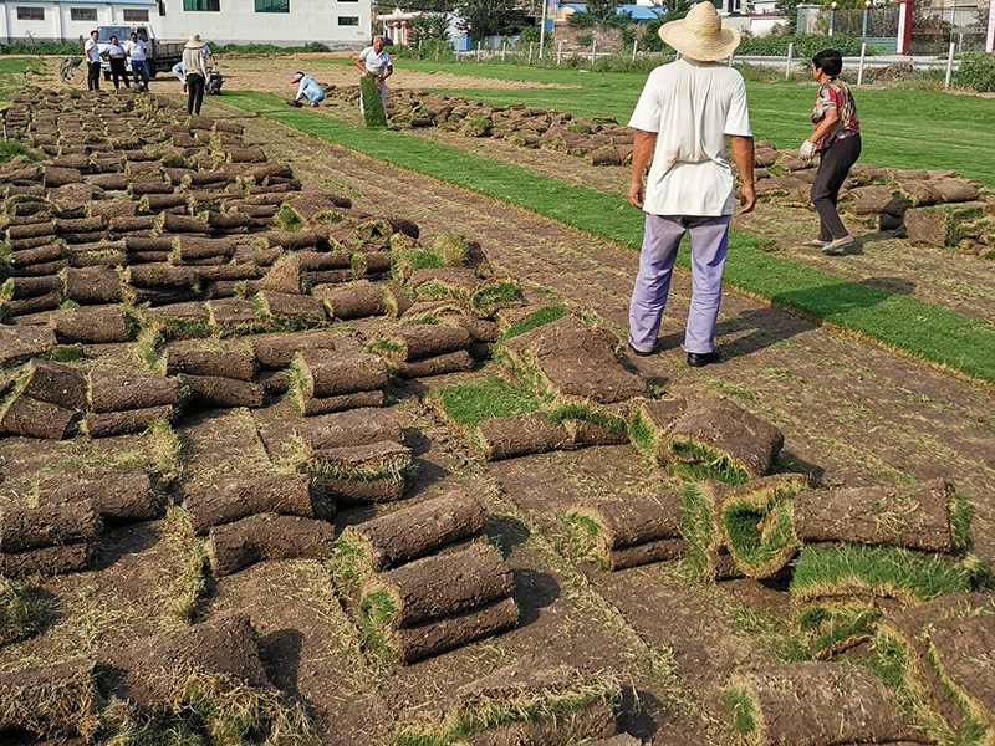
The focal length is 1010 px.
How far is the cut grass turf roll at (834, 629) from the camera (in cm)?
386.3
